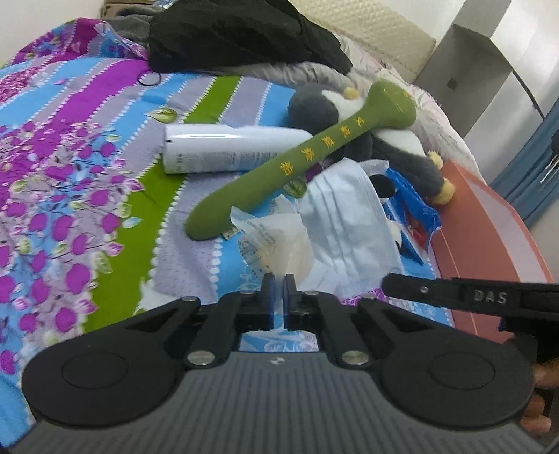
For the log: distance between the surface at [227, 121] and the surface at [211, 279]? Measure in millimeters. 276
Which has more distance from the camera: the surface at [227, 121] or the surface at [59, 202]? surface at [227, 121]
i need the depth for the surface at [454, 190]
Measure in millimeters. 375
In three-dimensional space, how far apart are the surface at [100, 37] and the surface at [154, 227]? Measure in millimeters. 572
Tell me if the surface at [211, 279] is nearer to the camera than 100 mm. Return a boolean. false
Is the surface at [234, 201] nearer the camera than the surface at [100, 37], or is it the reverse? surface at [234, 201]
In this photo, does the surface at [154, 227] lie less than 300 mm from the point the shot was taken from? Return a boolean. true
